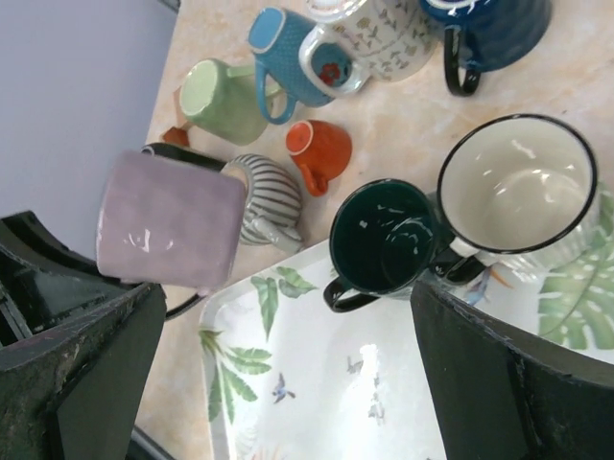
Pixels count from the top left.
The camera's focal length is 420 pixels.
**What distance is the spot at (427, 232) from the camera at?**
Somewhere near 37.5 centimeters.

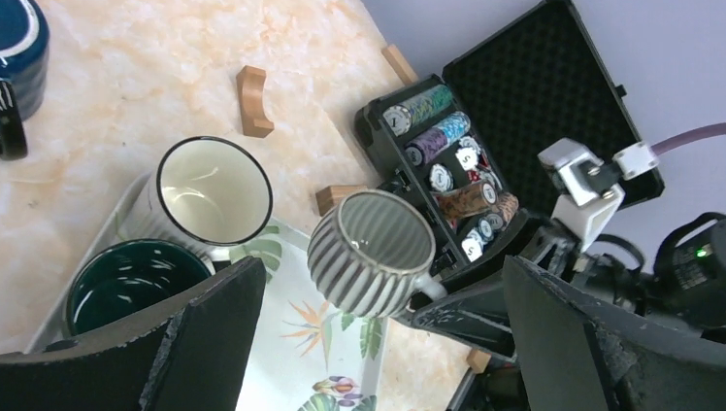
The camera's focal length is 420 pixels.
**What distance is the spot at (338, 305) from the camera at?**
Somewhere near 30.5 centimeters.

